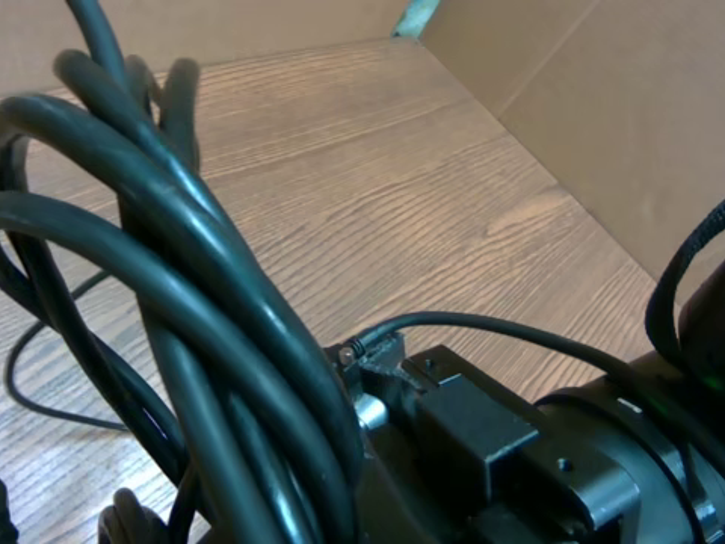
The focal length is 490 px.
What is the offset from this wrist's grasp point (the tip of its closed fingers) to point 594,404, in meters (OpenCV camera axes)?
(0.073, 0.004, 0.049)

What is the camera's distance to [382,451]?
13.3 centimetres

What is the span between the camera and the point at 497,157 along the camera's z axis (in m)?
0.804

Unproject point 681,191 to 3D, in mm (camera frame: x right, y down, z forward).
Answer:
(463, -118, 740)

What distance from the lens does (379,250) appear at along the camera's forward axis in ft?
1.871

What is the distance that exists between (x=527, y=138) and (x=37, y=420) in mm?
804

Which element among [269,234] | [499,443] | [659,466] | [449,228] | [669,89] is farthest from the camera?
[669,89]

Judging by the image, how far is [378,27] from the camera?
82.1 cm

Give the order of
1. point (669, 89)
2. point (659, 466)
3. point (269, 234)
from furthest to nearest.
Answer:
point (669, 89), point (269, 234), point (659, 466)

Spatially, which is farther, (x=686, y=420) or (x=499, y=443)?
(x=686, y=420)

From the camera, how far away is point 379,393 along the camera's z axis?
17.3cm

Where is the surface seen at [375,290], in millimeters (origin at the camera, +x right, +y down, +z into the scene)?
(13, 20, 535)

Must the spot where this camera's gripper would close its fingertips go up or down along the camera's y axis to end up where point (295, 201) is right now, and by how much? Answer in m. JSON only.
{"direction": "up", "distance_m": 0.113}

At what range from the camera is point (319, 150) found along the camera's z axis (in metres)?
0.617

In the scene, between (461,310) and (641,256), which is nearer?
(461,310)

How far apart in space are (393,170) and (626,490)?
23.48 inches

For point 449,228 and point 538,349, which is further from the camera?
point 449,228

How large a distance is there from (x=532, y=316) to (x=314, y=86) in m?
0.425

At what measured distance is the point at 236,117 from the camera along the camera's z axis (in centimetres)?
58.2

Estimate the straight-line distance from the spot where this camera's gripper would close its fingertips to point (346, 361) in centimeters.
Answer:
9.0

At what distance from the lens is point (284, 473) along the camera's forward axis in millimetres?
70

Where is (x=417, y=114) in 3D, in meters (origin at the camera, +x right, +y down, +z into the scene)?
(0.084, -0.244, 0.767)

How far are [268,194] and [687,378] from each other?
1.493 ft

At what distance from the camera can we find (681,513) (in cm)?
12.3

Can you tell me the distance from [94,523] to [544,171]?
0.796 meters

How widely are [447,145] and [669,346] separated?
0.646 metres

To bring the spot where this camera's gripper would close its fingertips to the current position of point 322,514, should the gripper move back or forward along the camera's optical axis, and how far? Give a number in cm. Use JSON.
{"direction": "back", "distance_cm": 2.6}
